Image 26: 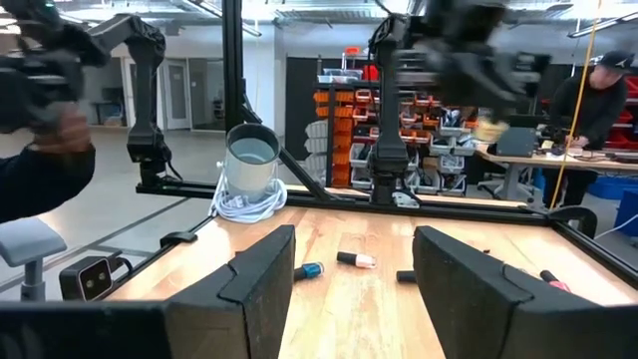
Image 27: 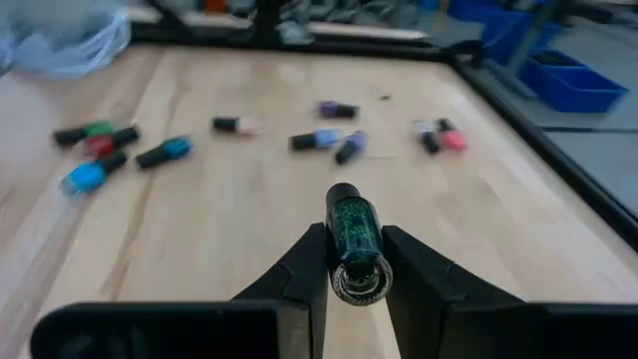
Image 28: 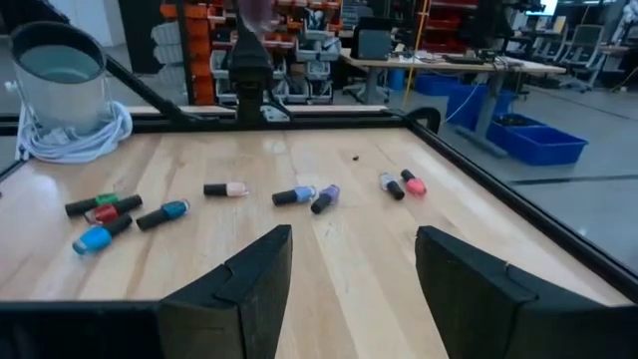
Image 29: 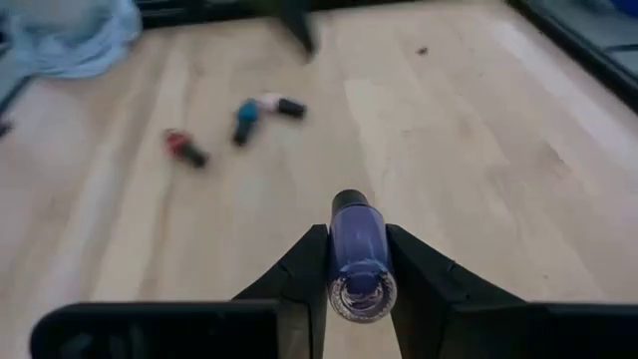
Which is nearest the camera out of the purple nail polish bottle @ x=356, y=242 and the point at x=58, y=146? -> The nearer one is the purple nail polish bottle @ x=356, y=242.
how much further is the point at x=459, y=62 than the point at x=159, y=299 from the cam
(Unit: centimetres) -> 17.4 cm behind.
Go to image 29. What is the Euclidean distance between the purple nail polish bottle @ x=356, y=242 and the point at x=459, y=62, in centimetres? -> My estimate is 39.6 cm.
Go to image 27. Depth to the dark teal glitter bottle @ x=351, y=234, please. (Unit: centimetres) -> Approximately 9.1 cm.
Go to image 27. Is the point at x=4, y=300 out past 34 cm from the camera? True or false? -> False.
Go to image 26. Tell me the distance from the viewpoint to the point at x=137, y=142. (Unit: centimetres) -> Maybe 76.1 cm.
